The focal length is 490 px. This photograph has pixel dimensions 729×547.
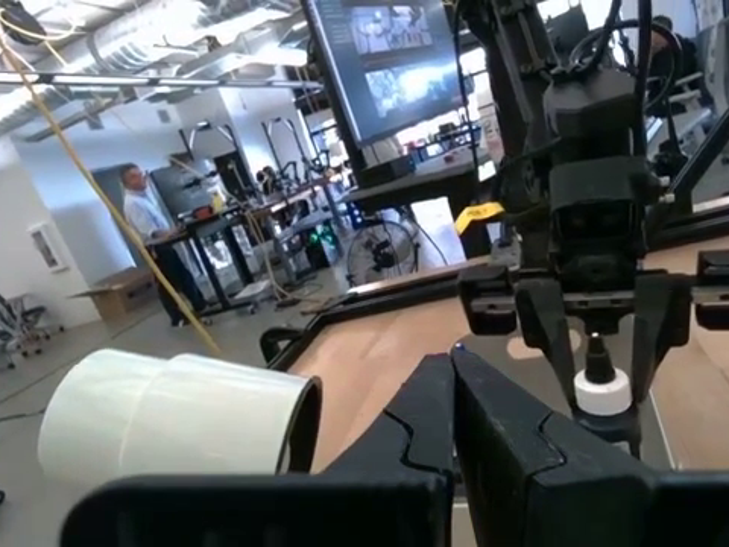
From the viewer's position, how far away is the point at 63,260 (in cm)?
599.1

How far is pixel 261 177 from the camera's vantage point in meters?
5.040

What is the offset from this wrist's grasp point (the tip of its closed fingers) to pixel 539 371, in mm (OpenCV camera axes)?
(132, 63, 301)

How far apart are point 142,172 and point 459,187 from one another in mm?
4401

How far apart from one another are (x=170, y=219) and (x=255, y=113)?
5.287ft

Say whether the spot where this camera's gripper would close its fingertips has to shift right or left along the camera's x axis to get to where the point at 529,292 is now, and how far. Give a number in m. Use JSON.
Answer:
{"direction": "right", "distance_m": 0.088}

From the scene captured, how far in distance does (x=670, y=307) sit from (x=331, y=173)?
16.012 ft

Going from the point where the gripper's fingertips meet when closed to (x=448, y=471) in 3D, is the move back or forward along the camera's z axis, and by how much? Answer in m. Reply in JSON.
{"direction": "back", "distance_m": 0.051}

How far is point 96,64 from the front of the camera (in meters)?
4.950

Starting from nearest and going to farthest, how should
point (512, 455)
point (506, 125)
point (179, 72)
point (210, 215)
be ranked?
point (512, 455) → point (506, 125) → point (210, 215) → point (179, 72)

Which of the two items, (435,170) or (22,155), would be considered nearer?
(435,170)

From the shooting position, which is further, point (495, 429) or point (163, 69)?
point (163, 69)

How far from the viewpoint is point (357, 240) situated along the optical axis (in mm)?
3848

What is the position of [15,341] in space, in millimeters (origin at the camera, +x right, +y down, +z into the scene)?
(-4088, 798, 6044)

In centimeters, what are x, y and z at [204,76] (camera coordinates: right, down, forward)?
(-169.9, -210.1, 539.2)

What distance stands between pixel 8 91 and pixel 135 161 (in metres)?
1.280

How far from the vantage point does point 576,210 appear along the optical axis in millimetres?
291

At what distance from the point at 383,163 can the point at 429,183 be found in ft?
0.584

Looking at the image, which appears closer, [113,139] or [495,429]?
[495,429]

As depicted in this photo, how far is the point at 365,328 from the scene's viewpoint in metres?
0.759

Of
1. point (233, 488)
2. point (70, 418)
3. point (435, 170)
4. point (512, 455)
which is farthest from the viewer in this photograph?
point (435, 170)

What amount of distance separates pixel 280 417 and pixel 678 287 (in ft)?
0.815

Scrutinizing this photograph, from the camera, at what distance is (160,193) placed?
15.337 ft

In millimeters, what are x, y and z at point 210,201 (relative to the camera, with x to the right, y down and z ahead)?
(-1430, -674, 4719)

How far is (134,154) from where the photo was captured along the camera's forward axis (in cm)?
555.7

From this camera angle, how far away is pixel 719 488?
3.3 cm

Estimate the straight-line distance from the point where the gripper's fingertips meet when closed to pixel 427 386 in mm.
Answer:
24
